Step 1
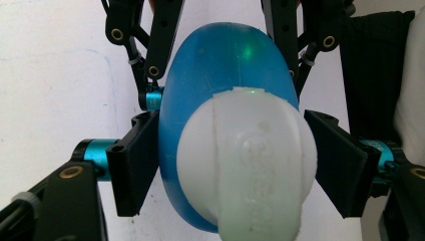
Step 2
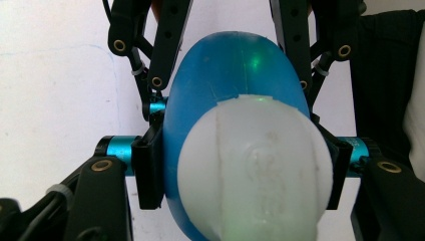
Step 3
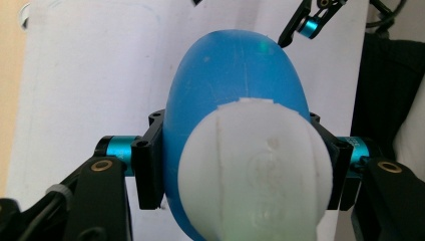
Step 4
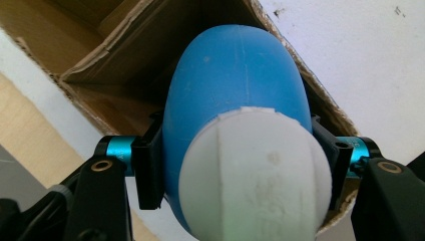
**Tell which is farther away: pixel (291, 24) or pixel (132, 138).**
pixel (291, 24)

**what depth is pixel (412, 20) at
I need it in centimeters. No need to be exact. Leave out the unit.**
26

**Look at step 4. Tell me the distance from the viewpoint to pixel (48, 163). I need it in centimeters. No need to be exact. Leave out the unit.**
28

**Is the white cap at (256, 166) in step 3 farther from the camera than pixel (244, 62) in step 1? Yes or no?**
no

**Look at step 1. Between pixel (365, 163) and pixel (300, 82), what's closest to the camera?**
pixel (365, 163)

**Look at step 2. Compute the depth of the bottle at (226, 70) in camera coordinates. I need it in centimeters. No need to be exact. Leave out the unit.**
8

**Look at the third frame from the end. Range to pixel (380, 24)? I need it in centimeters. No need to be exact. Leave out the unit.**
32

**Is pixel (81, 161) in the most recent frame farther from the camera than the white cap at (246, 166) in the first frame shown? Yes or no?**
yes

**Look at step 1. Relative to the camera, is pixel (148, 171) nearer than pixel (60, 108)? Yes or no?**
yes

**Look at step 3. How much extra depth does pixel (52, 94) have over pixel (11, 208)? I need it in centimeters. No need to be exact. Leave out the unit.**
27

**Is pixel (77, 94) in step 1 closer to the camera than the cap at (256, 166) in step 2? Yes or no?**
no

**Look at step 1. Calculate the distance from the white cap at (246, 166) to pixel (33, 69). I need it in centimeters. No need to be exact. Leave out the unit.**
34

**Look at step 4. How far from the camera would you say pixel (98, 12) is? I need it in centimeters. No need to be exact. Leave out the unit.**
23

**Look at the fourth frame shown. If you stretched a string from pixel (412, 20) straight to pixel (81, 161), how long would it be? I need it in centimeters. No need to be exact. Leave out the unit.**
44

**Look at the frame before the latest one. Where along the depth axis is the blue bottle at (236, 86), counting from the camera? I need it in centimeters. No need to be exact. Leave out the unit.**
8

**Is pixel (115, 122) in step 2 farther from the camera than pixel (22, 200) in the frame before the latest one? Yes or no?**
no

